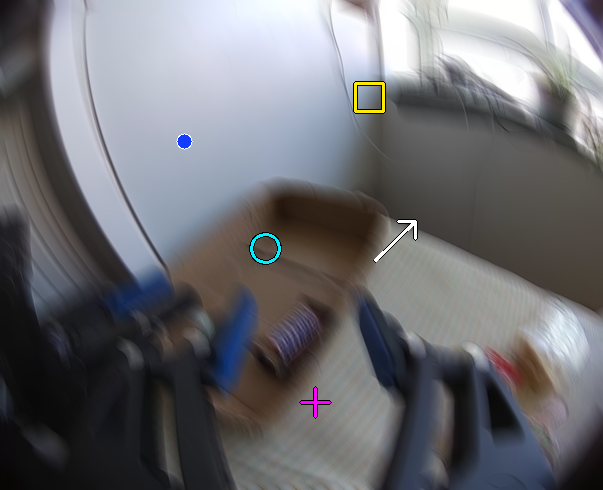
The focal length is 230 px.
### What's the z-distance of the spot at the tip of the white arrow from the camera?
Approximately 0.652m

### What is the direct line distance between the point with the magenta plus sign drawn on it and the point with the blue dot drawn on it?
Approximately 0.295m

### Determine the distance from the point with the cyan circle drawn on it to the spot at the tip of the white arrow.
Approximately 0.529m

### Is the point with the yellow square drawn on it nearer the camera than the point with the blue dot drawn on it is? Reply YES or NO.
NO

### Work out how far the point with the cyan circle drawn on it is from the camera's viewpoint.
Approximately 0.306m

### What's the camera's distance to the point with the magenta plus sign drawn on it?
Approximately 0.161m

